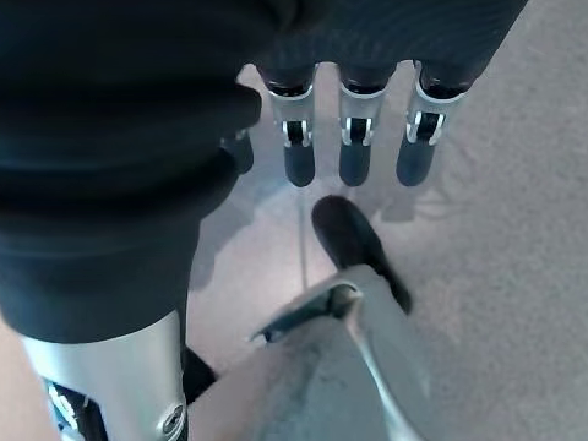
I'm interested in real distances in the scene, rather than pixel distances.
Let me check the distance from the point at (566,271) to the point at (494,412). Approximately 21.1 cm.
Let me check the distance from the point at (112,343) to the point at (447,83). Approximately 11.7 cm.
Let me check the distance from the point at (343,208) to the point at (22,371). Approximately 61.9 cm.
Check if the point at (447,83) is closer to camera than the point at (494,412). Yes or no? Yes.
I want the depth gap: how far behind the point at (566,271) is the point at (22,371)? Approximately 19.6 cm.
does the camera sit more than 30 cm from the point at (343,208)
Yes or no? Yes.
